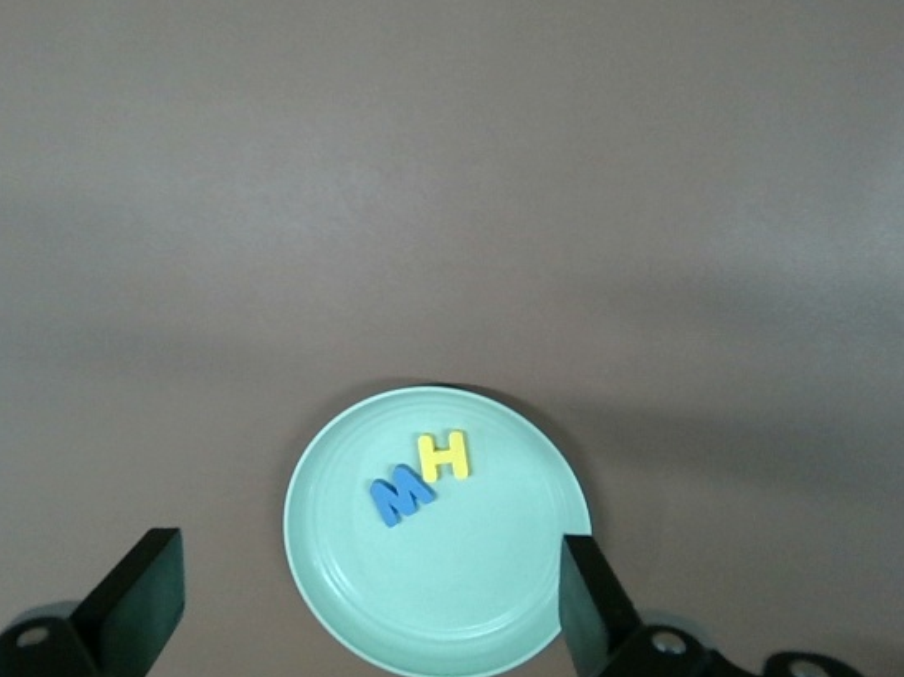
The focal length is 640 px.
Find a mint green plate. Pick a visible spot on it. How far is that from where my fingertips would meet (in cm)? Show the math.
Where the fingertips would meet: at (373, 566), depth ≈ 16.4 cm
Mint green plate: at (447, 593), depth ≈ 43.5 cm
Forward = object depth - fingertip depth = 43.5 - 16.4 = 27.1 cm
Right of the fingertips ≈ 3.3 cm
Down from the fingertips ≈ 12.1 cm
Total distance = √(forward² + right² + down²) = √(27.1² + 3.3² + 12.1²) = 29.9 cm
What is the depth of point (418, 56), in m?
0.403
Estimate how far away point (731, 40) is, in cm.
37.6
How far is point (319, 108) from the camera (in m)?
0.416
